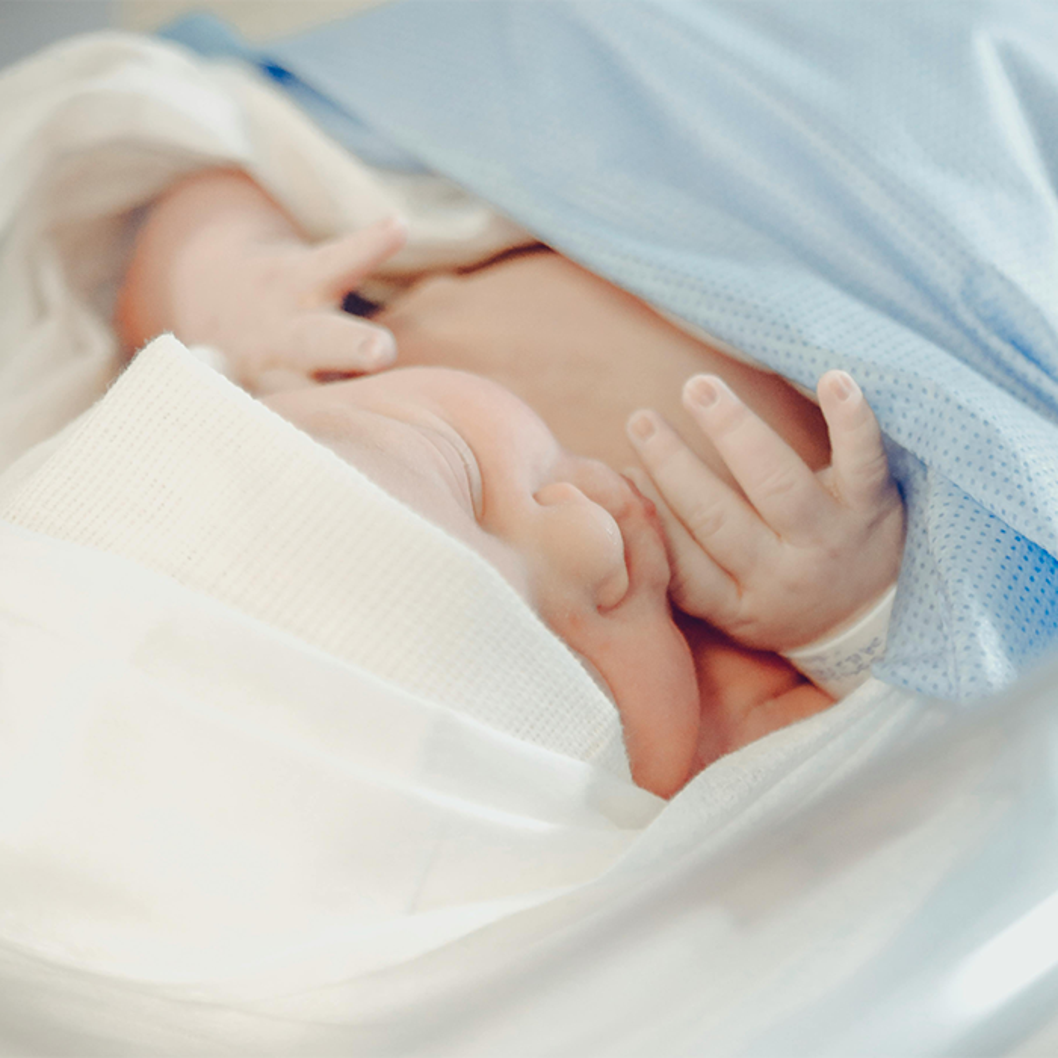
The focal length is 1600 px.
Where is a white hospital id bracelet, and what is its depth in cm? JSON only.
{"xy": [847, 650], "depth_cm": 27.9}
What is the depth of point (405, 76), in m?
0.337
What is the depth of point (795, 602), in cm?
27.5
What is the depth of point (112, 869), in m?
0.222
